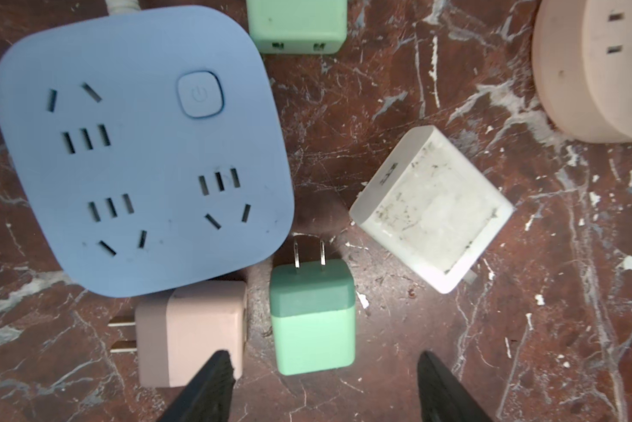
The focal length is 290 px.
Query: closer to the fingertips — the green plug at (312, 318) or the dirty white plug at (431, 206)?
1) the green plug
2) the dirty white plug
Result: 1) the green plug
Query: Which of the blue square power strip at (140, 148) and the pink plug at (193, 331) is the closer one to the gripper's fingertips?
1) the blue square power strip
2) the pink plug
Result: 2) the pink plug
